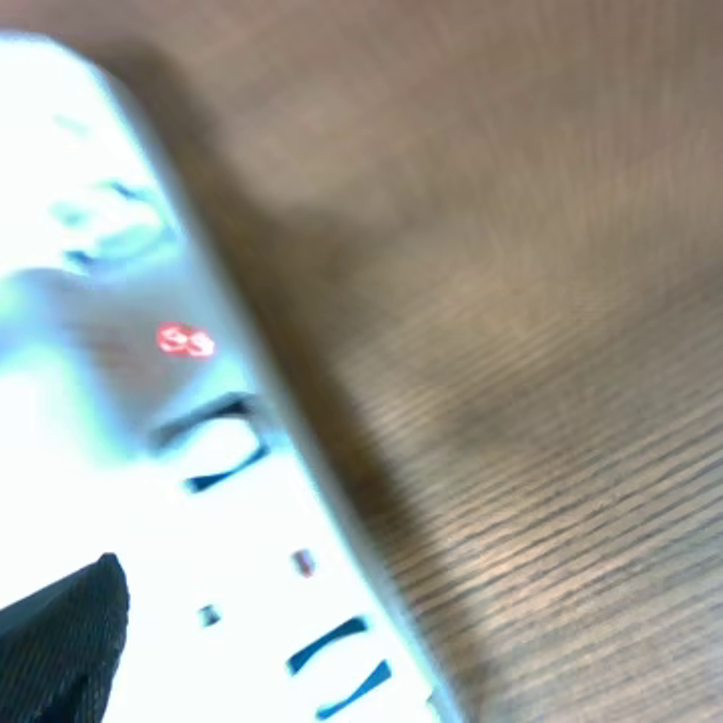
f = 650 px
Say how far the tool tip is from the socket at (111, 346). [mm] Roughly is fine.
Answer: 78
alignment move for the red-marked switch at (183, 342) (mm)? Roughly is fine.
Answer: 56 left, 16 up
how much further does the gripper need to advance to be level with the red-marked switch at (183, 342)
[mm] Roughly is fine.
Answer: 57
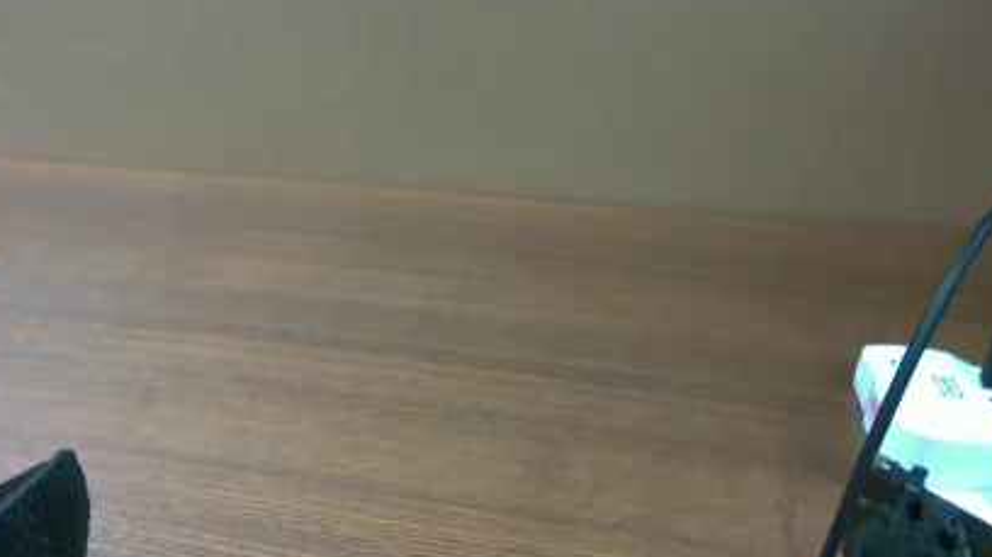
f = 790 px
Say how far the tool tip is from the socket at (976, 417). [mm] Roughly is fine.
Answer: 298
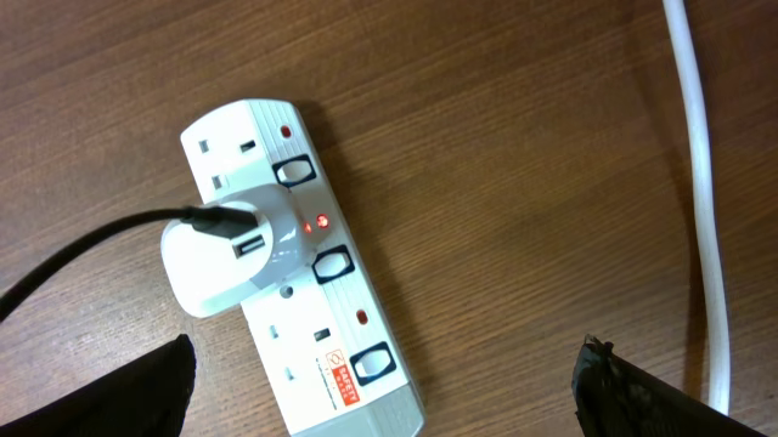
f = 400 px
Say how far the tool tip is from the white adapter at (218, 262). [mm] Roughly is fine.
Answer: 110
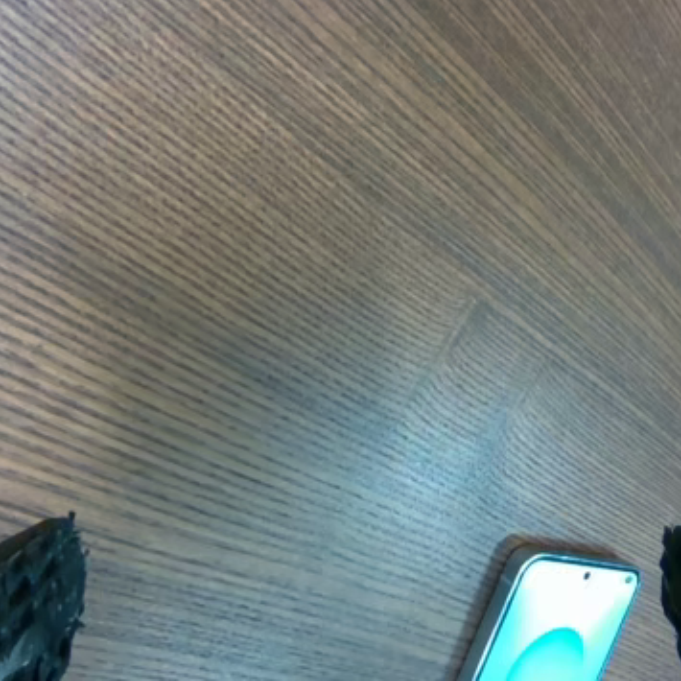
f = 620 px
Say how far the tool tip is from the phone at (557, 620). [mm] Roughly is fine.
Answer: 153
